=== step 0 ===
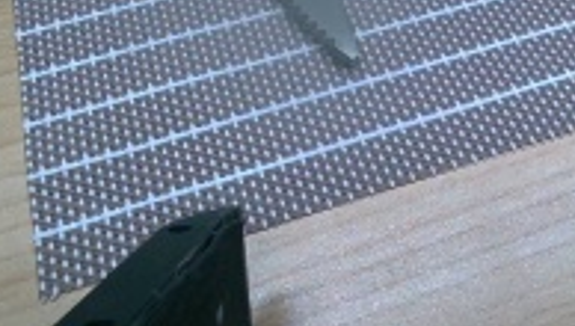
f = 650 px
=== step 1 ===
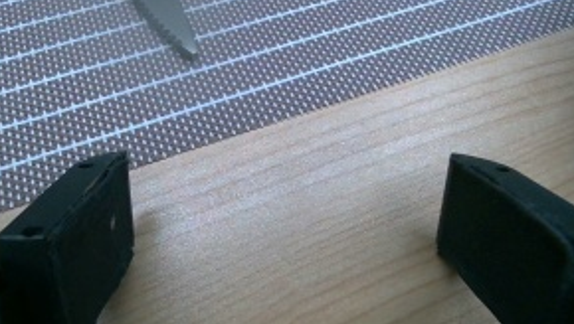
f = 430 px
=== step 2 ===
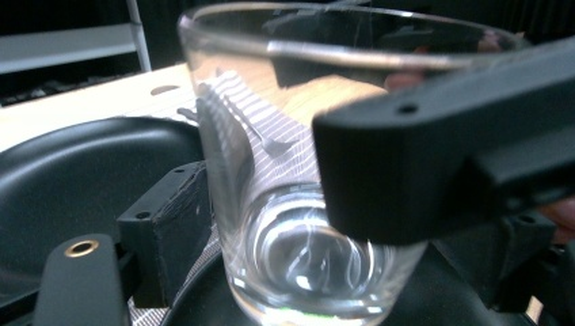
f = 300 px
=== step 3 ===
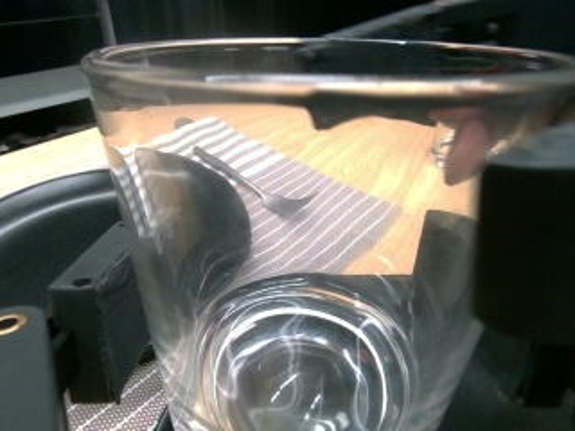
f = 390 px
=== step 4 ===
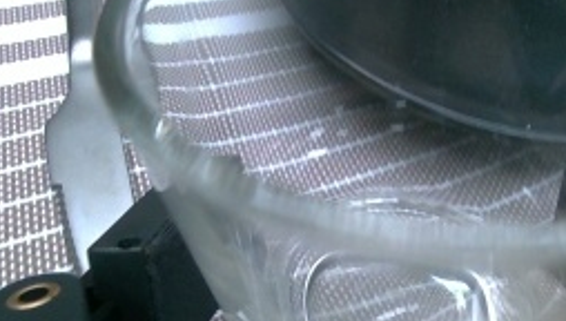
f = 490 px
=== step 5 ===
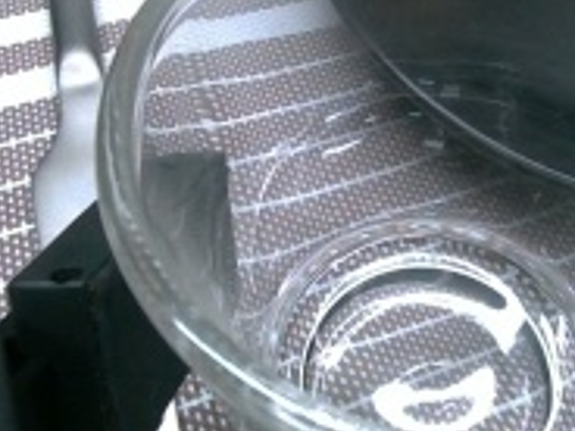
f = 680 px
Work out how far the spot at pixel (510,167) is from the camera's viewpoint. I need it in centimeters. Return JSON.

{"result_cm": 13.1}

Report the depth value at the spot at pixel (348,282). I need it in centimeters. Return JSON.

{"result_cm": 12.9}

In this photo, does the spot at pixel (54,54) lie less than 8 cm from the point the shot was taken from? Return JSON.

{"result": false}

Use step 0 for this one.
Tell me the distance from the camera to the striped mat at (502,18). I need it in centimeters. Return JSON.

{"result_cm": 13.2}

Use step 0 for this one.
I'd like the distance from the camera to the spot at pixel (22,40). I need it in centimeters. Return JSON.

{"result_cm": 15.0}

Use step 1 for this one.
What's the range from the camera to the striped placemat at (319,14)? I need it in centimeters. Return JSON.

{"result_cm": 14.0}

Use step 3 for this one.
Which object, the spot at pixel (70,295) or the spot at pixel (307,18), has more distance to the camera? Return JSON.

{"result": "spot at pixel (307,18)"}

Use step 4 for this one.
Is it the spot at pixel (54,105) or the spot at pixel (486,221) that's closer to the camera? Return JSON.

{"result": "spot at pixel (486,221)"}

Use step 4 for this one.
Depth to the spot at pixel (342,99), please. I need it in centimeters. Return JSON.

{"result_cm": 16.2}

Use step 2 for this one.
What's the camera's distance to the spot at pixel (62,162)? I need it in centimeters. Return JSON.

{"result_cm": 27.9}

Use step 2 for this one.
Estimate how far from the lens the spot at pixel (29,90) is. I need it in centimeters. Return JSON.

{"result_cm": 164.4}

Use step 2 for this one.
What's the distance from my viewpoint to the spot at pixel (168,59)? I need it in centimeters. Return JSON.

{"result_cm": 214.3}

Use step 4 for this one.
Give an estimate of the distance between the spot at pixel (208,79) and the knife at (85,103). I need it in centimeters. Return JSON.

{"result_cm": 3.8}

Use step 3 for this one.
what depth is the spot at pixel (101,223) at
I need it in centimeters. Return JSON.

{"result_cm": 30.2}

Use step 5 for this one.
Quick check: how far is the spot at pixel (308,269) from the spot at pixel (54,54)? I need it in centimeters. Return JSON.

{"result_cm": 10.2}

